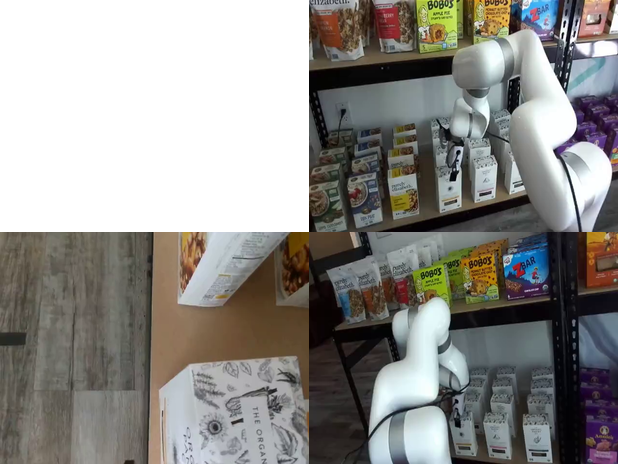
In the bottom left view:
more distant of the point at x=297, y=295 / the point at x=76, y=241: The point at x=76, y=241.
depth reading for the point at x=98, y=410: 39.8 cm.
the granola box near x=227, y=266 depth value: 26.3 cm.
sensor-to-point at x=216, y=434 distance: 15.4 cm.
